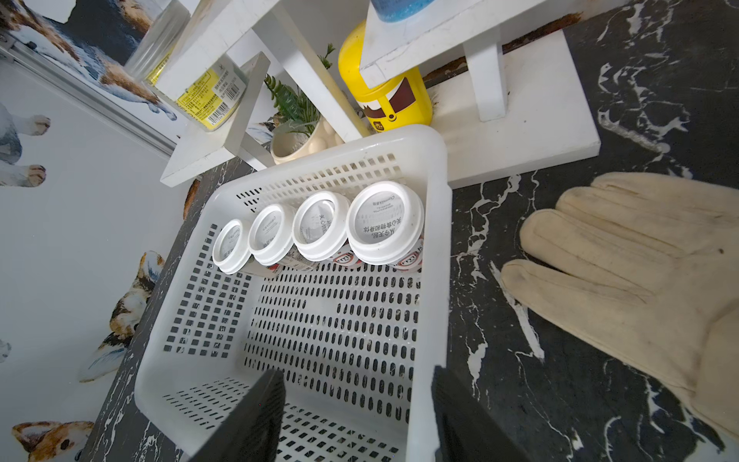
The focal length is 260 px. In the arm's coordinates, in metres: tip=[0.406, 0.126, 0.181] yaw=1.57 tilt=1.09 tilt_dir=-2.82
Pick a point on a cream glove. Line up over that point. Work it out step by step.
Cream glove: at (640, 236)
Where the gripper would land: (417, 387)
Gap right in the image ≈ 0.145 m
Gap up in the image ≈ 0.090 m
Image right, in the arm's axes = (cos(yaw), sin(yaw)) = (cos(1.57), sin(1.57)) = (0.001, 1.000)
Image up, in the arm's axes = (-sin(yaw), cos(yaw)) = (-1.000, 0.001)
Move = gap right × image right + gap up × image up = 0.145 × (0.001, 1.000) + 0.090 × (-1.000, 0.001) = (-0.090, 0.145) m
Goal = tip + move = (0.406, 0.126) + (-0.090, 0.145) = (0.316, 0.271) m
Length of the move = √((-0.090)² + 0.145²) = 0.171 m
Already lined up (within 0.02 m)? 0.171 ≥ 0.02, so no
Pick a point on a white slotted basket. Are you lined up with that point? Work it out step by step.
White slotted basket: at (350, 329)
Where the gripper would land: (417, 387)
Gap right in the image ≈ -0.108 m
Gap up in the image ≈ 0.056 m
Image right, in the arm's axes = (cos(yaw), sin(yaw)) = (cos(1.57), sin(1.57)) = (0.001, 1.000)
Image up, in the arm's axes = (-sin(yaw), cos(yaw)) = (-1.000, 0.001)
Move = gap right × image right + gap up × image up = -0.108 × (0.001, 1.000) + 0.056 × (-1.000, 0.001) = (-0.056, -0.108) m
Goal = tip + move = (0.406, 0.126) + (-0.056, -0.108) = (0.350, 0.018) m
Length of the move = √((-0.056)² + (-0.108)²) = 0.122 m
Lined up (within 0.02 m)? 0.122 ≥ 0.02, so no
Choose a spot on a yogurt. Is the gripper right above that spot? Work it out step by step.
Yogurt: at (386, 210)
Where the gripper would land: (417, 387)
Gap right in the image ≈ -0.023 m
Gap up in the image ≈ 0.131 m
Image right, in the arm's axes = (cos(yaw), sin(yaw)) = (cos(1.57), sin(1.57)) = (0.001, 1.000)
Image up, in the arm's axes = (-sin(yaw), cos(yaw)) = (-1.000, 0.001)
Move = gap right × image right + gap up × image up = -0.023 × (0.001, 1.000) + 0.131 × (-1.000, 0.001) = (-0.131, -0.023) m
Goal = tip + move = (0.406, 0.126) + (-0.131, -0.023) = (0.275, 0.103) m
Length of the move = √((-0.131)² + (-0.023)²) = 0.133 m
Lined up (within 0.02 m)? 0.133 ≥ 0.02, so no
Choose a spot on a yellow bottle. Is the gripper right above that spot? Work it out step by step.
Yellow bottle: at (396, 104)
Where the gripper would land: (417, 387)
Gap right in the image ≈ -0.001 m
Gap up in the image ≈ 0.250 m
Image right, in the arm's axes = (cos(yaw), sin(yaw)) = (cos(1.57), sin(1.57)) = (0.001, 1.000)
Image up, in the arm's axes = (-sin(yaw), cos(yaw)) = (-1.000, 0.001)
Move = gap right × image right + gap up × image up = -0.001 × (0.001, 1.000) + 0.250 × (-1.000, 0.001) = (-0.250, -0.001) m
Goal = tip + move = (0.406, 0.126) + (-0.250, -0.001) = (0.156, 0.125) m
Length of the move = √((-0.250)² + (-0.001)²) = 0.250 m
Lined up (within 0.02 m)? 0.250 ≥ 0.02, so no
